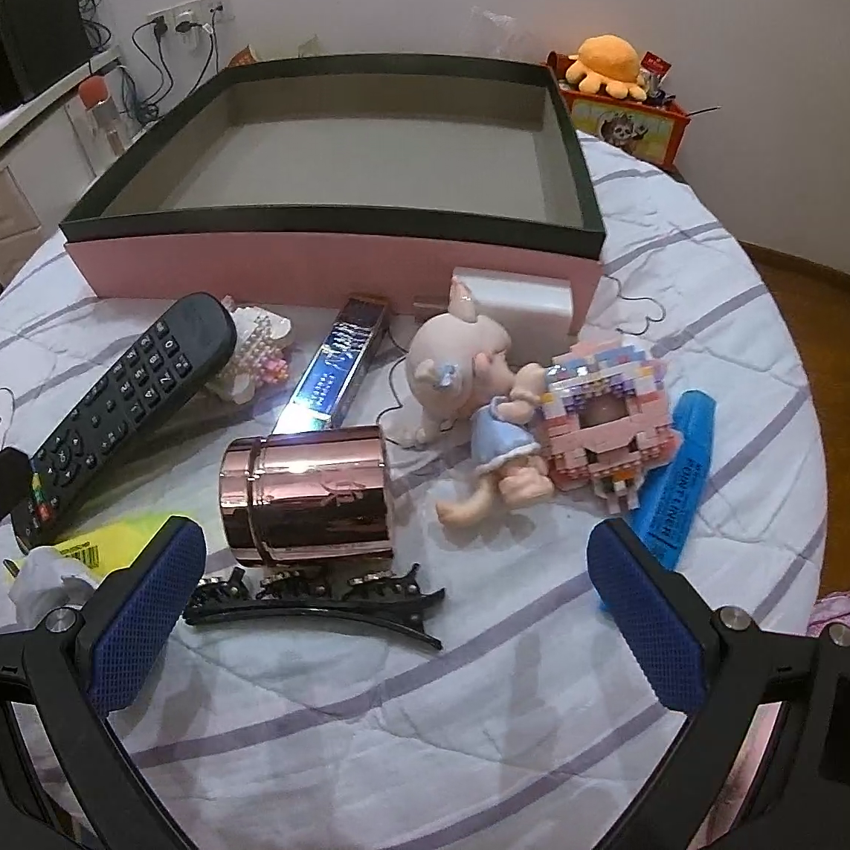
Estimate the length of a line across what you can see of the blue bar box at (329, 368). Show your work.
Physical size ~ 2.3 cm
Edges: (312, 359), (358, 385)
Size in the image = sqrt((358 - 312)**2 + (385 - 359)**2) = 53 px
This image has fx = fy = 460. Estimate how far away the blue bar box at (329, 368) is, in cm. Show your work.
Depth = focal length * physical size / size in the image = 460 * 2.3 / 53 = 20.0 cm
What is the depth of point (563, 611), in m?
0.14
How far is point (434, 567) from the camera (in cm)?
15.4
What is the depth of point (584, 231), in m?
0.16
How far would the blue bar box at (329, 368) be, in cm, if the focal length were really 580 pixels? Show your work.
Depth = focal length * physical size / size in the image = 580 * 2.3 / 53 = 25.2 cm
